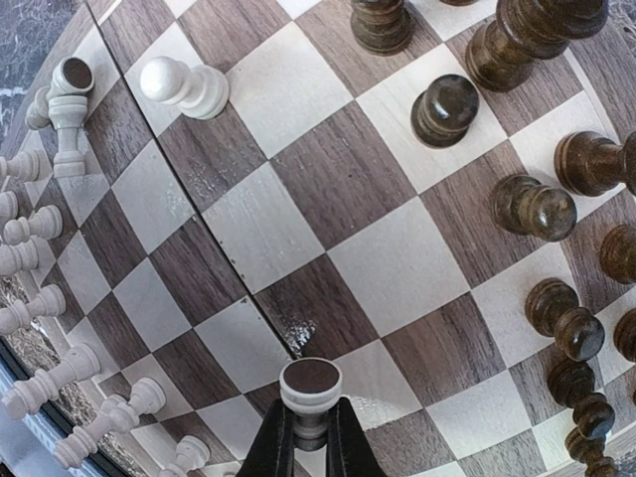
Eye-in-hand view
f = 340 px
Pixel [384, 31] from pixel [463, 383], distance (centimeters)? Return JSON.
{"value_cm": 10.1}
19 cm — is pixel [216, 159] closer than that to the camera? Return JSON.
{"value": true}
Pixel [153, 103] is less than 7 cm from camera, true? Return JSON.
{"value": false}
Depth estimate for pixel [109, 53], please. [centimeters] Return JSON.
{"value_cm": 10.2}
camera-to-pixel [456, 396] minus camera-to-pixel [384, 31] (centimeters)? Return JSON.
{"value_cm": 2.6}
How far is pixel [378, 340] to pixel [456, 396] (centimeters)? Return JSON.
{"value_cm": 3.3}
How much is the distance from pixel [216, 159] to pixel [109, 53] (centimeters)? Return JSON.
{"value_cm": 6.8}
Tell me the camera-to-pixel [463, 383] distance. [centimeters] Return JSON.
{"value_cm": 9.3}
